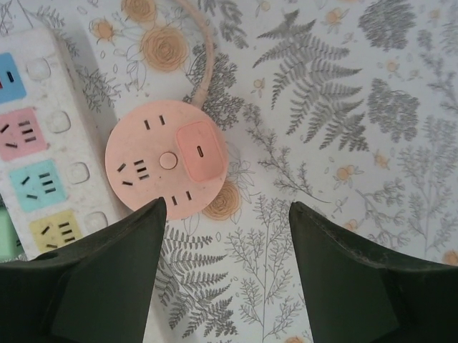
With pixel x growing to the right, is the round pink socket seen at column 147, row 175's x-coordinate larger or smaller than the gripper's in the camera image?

smaller

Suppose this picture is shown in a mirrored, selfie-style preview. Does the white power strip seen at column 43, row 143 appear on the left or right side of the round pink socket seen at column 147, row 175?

right

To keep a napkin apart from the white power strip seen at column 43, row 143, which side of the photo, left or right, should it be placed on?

right

